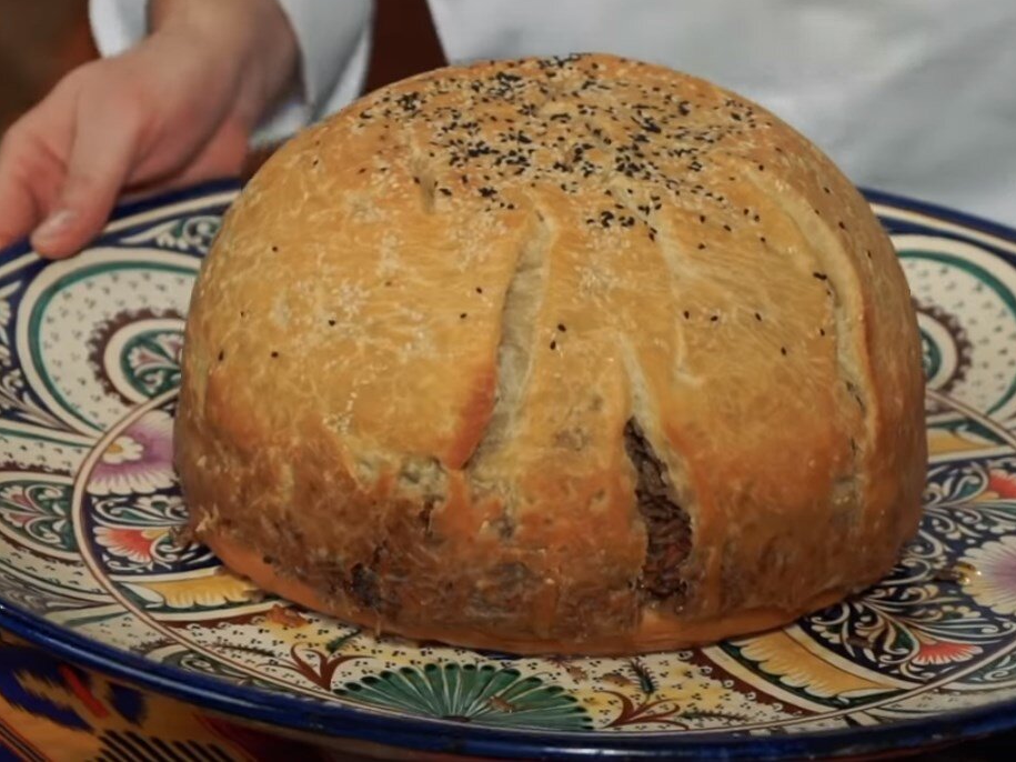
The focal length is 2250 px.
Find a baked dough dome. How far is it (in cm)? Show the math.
Position in the image: (552, 364)
Endpoints: (188, 352), (917, 377)
Size in the image = sqrt((917 - 188)^2 + (377 - 352)^2) = 729 px
Actual size: about 24.5 cm
Depth = focal length * actual size / size in the image = 2250 * 24.5 / 729 = 75.6 cm
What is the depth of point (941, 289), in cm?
94.4
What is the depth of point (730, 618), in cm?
75.9
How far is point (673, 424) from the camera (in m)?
0.735
